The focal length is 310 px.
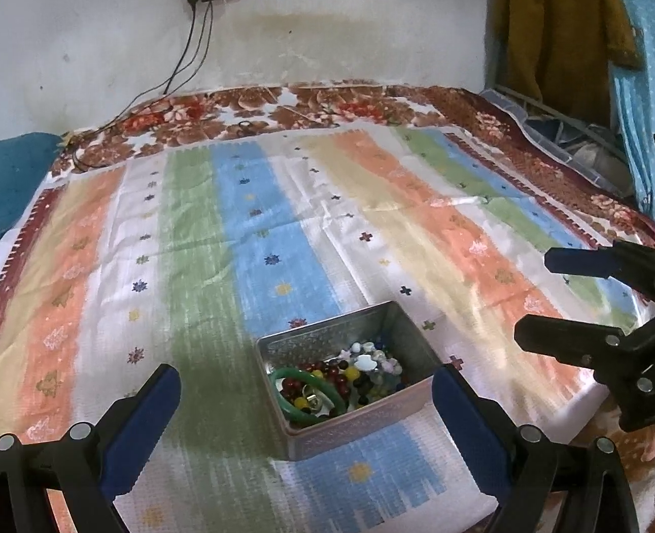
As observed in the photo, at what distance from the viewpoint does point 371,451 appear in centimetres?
23.7

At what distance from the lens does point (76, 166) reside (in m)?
0.627

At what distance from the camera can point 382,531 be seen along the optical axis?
0.580 feet

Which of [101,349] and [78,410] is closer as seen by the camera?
[78,410]

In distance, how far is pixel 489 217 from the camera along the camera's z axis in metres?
0.558

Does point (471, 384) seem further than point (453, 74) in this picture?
No

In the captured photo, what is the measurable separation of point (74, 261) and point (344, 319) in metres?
0.439

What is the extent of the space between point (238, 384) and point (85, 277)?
30.2cm

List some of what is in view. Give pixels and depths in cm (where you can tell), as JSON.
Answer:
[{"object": "grey metal tin", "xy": [411, 336], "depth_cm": 27.8}, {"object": "green bangle", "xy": [308, 394]}, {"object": "striped cloth", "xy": [249, 230], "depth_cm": 46.8}]

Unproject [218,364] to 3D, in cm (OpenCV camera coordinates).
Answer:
(-11.0, 9.9, 29.3)

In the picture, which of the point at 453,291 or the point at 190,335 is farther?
the point at 453,291

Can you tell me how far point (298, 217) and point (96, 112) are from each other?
0.873 m

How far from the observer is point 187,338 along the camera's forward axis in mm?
311

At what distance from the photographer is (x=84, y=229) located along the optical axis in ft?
1.455

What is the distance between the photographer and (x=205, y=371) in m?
0.284

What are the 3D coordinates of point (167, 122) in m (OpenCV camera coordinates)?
(-0.478, -0.447, 0.790)

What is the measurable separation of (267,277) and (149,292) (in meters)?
0.159

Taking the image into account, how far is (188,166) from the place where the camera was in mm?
618
